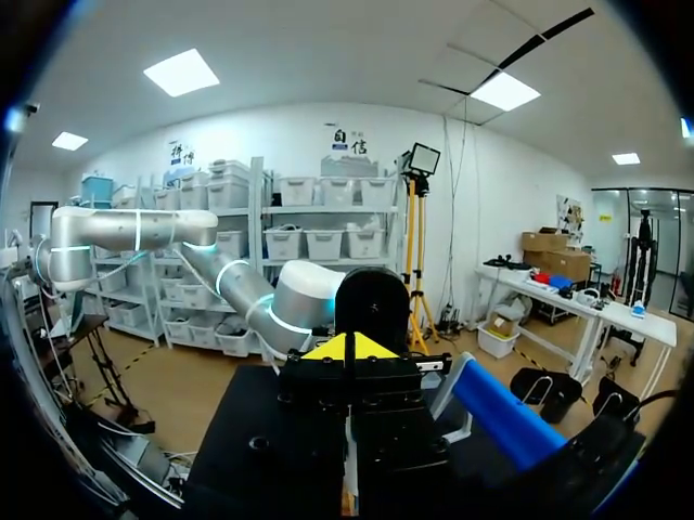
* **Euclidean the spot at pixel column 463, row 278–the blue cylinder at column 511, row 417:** 9 feet
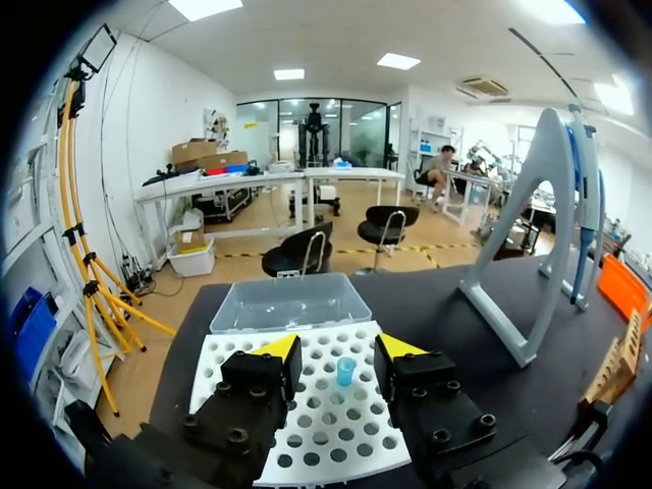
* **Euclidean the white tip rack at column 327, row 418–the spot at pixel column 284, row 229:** 6 feet
